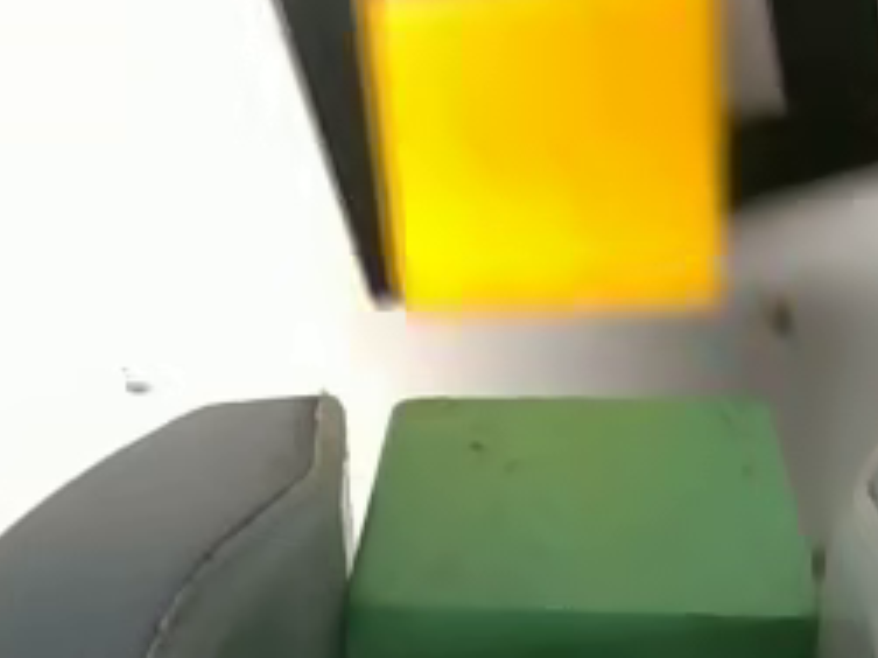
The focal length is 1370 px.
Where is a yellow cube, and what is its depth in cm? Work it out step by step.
Pixel: (540, 82)
Edge pixels: (375, 135), (721, 112)
Size in pixels = sqrt((721 - 375)**2 + (135 - 112)**2) = 347 px
True size ~ 4.1 cm
Depth = focal length * true size / size in pixels = 1370 * 4.1 / 347 = 16.2 cm
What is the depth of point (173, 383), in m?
0.279
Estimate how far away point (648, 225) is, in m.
0.165
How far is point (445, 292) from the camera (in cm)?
17.3
